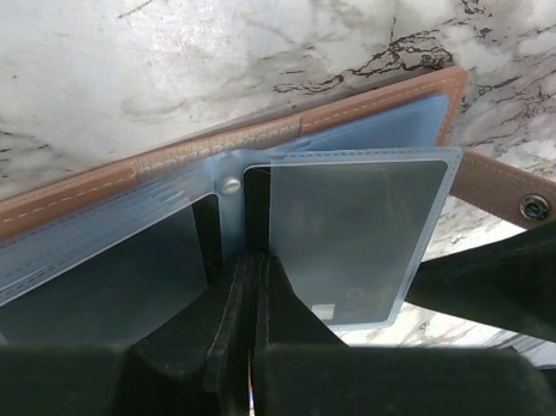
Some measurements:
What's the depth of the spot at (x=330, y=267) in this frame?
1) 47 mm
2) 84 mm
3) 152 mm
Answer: 3)
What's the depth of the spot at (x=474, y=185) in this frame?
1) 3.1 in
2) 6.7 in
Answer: 2)
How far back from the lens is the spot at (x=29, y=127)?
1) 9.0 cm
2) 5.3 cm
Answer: 1)
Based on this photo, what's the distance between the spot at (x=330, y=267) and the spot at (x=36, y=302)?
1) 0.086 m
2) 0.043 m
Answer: 1)
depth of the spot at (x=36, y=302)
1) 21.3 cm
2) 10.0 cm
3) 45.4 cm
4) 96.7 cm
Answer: 2)
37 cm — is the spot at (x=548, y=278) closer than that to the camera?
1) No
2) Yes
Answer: 2)
